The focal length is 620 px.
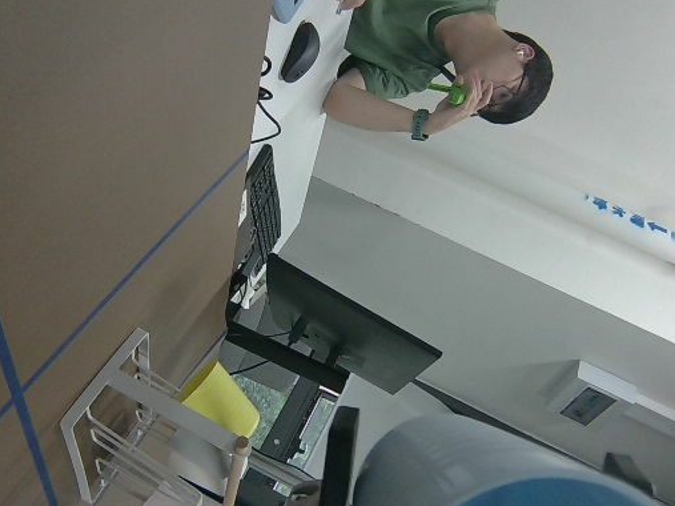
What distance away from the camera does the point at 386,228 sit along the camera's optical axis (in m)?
2.462

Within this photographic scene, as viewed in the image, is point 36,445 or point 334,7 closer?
point 36,445

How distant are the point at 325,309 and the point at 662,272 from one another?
6.384 feet

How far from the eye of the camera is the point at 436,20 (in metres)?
1.393

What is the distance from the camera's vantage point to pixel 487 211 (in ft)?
8.239

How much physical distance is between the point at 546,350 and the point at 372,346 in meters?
1.696

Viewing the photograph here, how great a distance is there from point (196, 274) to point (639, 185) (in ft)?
7.879

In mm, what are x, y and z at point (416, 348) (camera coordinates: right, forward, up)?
(123, 978, -150)

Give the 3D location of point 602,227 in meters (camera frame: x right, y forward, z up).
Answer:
(1.046, 2.481, 0.103)

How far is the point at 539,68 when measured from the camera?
136.1 centimetres

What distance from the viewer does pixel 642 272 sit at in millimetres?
2470

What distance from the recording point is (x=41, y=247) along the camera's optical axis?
43.7 cm

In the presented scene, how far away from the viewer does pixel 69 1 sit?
1.157ft

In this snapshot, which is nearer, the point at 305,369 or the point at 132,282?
the point at 132,282

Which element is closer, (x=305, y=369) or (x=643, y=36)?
(x=305, y=369)

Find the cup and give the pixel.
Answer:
[517, 502]

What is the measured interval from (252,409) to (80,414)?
18.3 cm

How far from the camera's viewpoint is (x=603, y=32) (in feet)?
7.691
